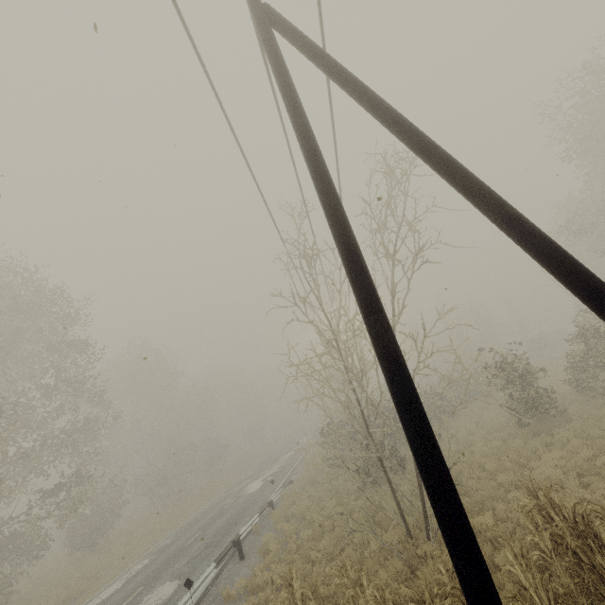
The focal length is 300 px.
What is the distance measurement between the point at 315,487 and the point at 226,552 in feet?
25.7

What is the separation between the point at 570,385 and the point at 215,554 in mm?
19502

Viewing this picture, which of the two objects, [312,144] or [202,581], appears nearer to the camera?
[312,144]

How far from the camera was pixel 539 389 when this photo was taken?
47.9ft

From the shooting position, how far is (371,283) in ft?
10.7

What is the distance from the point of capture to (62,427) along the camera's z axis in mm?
18328

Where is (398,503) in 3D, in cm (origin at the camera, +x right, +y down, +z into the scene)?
(280, 585, 881)

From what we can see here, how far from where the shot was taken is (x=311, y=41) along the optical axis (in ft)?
14.1

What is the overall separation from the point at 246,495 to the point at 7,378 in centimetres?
1647

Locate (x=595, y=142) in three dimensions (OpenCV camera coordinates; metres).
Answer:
(19.63, -10.75, 20.30)

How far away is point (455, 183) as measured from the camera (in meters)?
3.44

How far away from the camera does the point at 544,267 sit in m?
3.09

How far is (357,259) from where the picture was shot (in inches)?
131

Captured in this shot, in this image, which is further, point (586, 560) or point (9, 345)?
point (9, 345)

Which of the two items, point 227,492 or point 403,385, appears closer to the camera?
point 403,385

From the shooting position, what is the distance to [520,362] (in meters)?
15.2

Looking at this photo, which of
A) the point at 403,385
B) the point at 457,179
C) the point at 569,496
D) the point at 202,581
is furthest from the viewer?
the point at 202,581

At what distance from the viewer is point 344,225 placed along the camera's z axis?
346cm

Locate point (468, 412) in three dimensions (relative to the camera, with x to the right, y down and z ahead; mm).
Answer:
(12511, 8305, 22812)

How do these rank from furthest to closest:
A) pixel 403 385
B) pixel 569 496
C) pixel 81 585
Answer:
pixel 81 585 > pixel 569 496 > pixel 403 385

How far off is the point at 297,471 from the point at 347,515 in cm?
1919
